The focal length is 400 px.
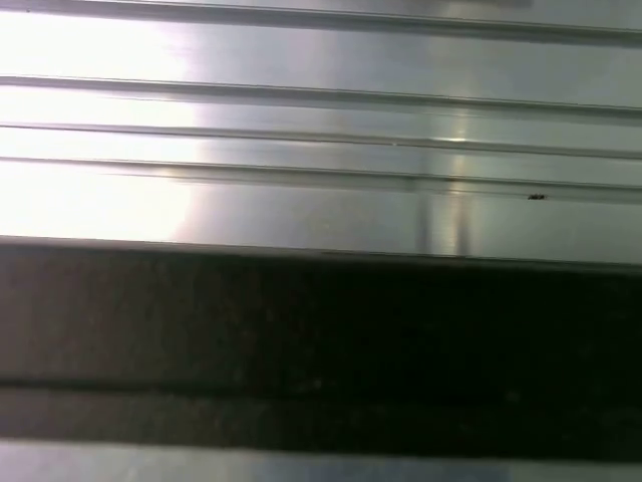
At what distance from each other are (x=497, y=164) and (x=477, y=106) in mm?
30

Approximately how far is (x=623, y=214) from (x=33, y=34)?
1.030 feet

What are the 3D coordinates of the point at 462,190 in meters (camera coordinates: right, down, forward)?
(0.074, -0.028, 0.205)

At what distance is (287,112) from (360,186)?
52 millimetres

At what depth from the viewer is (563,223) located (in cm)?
20.5

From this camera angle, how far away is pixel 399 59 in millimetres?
198

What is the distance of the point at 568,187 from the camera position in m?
0.205

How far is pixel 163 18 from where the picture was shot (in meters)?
0.196

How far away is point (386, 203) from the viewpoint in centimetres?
20.5

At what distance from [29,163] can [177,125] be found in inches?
3.05

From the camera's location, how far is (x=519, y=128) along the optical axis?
20.0cm

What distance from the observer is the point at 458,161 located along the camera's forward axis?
0.662 ft

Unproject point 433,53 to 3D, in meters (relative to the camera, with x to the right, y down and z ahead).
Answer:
(0.058, -0.096, 0.198)

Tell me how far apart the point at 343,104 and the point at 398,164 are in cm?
4.1

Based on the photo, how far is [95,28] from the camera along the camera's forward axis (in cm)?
19.6

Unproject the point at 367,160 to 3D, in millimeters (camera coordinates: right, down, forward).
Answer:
(25, -43, 201)

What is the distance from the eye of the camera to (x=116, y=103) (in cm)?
19.8

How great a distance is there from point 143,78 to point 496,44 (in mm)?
177
